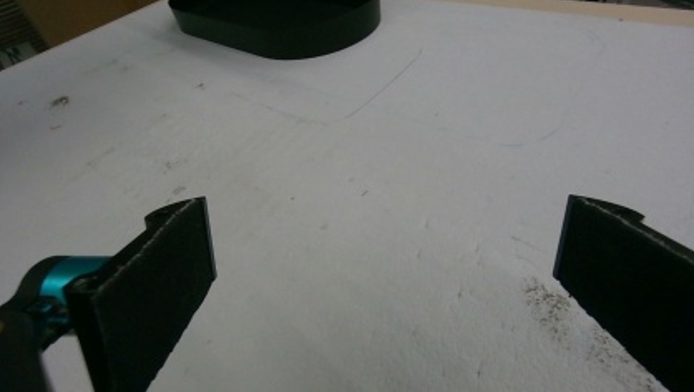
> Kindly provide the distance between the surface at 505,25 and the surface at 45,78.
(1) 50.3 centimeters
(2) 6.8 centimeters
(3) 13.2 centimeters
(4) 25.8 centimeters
1
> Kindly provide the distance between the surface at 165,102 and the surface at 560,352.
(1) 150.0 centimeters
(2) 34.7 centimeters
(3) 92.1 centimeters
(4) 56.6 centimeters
2
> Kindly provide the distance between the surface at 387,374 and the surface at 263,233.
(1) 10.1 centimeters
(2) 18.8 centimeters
1
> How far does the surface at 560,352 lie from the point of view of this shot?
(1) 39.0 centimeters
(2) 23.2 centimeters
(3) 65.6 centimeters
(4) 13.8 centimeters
4
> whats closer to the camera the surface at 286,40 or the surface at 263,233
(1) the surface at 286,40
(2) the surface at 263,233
2
